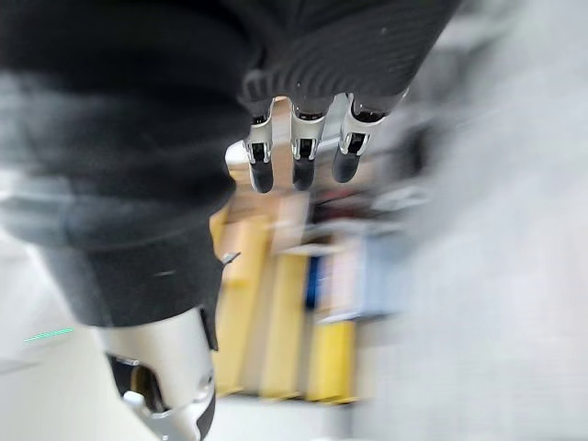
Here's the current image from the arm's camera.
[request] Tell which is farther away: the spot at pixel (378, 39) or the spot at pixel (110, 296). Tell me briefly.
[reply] Probably the spot at pixel (110, 296).
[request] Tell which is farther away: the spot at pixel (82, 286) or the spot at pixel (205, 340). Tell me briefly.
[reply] Probably the spot at pixel (205, 340).
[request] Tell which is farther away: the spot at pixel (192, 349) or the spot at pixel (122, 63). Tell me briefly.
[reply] Probably the spot at pixel (192, 349).
